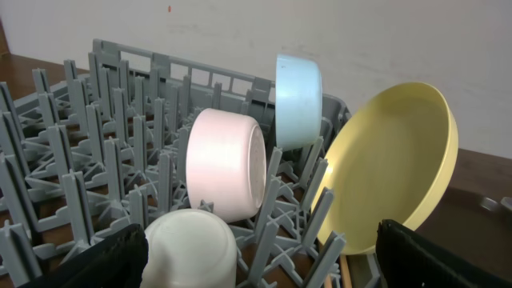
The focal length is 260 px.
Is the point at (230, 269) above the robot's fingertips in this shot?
No.
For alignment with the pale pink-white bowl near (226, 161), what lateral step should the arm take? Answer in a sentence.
The arm's lateral step to align the jaws with the pale pink-white bowl near (226, 161) is 2.5 centimeters left.
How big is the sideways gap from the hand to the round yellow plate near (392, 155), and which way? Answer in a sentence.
The lateral shift required before the jaws line up with the round yellow plate is 13.6 centimeters right.
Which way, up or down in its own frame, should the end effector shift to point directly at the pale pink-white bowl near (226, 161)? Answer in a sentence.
To aim directly at the pale pink-white bowl near (226, 161), the end effector must shift, in its own frame, down.
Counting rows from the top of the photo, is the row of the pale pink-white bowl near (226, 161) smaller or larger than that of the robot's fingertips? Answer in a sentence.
The row number is smaller for the pale pink-white bowl near (226, 161).
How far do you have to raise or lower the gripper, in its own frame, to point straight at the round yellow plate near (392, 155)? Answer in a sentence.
The up/down offset of the round yellow plate near (392, 155) from the tool axis, in the gripper's own frame, is 5.3 centimeters down.
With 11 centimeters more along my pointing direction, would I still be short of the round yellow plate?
yes
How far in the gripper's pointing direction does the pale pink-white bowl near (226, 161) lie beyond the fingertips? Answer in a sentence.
For the fingertips to be even with the pale pink-white bowl near (226, 161), the arm must advance 11.6 centimeters.
